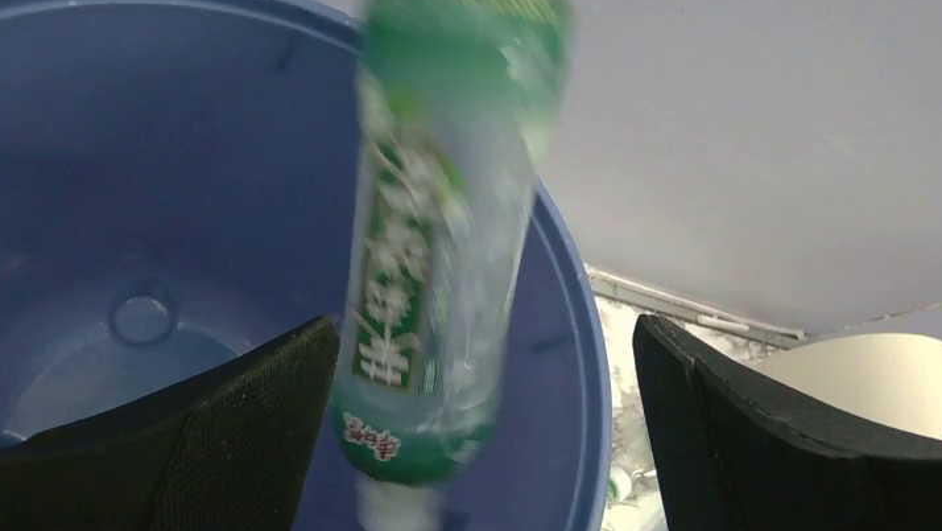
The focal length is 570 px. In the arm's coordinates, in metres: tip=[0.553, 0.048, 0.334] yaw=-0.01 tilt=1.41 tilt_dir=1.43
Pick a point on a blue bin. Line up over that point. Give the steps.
Blue bin: pixel (155, 132)
Where the gripper would land: (429, 353)
Gap right in the image ≈ -0.084 m
Gap up in the image ≈ 0.100 m
Image right, in the arm's axes = (cos(yaw), sin(yaw)) = (cos(-0.01), sin(-0.01)) = (1.000, -0.010)
Image up, in the arm's axes = (-sin(yaw), cos(yaw)) = (0.010, 1.000)
Move = gap right * image right + gap up * image up = -0.084 * (1.000, -0.010) + 0.100 * (0.010, 1.000) = (-0.083, 0.101) m
New position = tip + move = (0.553, 0.048) + (-0.083, 0.101) = (0.470, 0.149) m
Length of the move = sqrt((-0.083)^2 + 0.101^2) = 0.131 m
Lined up before moving (within 0.02 m)? 0.131 >= 0.02, so no
